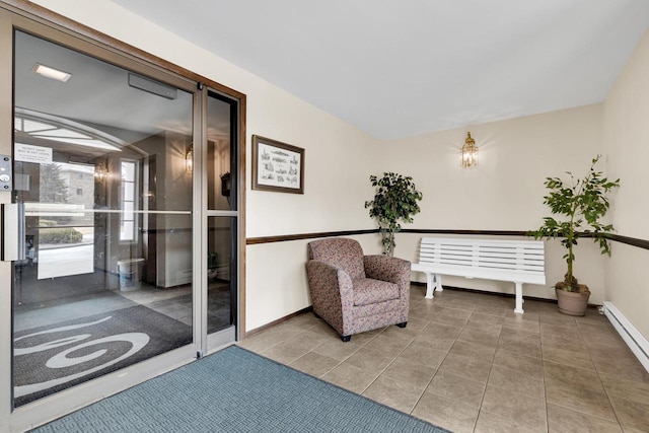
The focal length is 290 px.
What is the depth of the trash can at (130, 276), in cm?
207.3
